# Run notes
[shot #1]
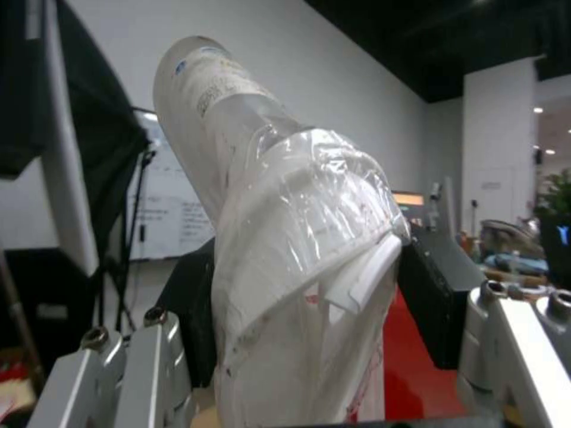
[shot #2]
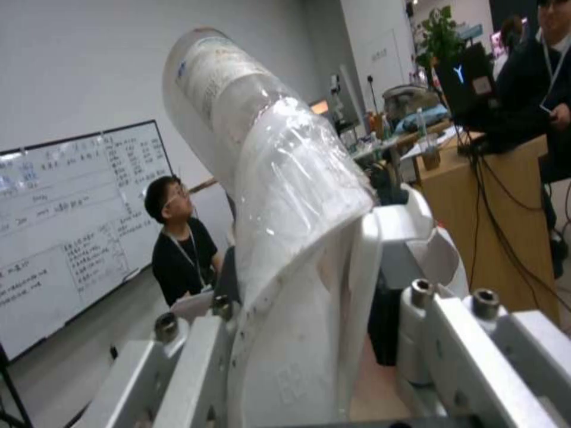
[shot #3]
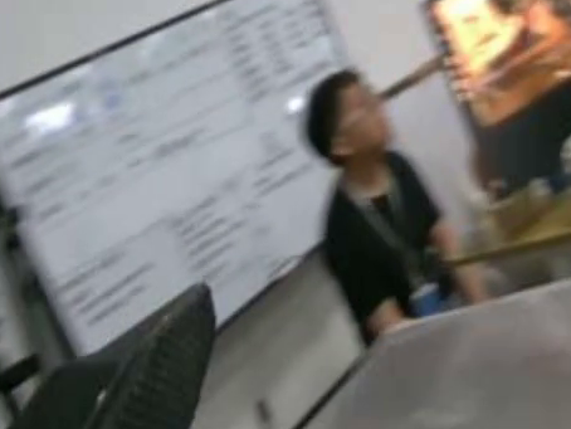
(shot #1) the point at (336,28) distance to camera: 3.99 m
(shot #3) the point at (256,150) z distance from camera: 2.59 m
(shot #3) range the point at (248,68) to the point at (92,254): 0.85 m
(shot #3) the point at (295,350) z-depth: 2.80 m
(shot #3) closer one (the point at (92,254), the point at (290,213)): The point at (92,254)
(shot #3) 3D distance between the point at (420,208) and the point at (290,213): 0.77 m
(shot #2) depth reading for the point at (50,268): 1.83 m
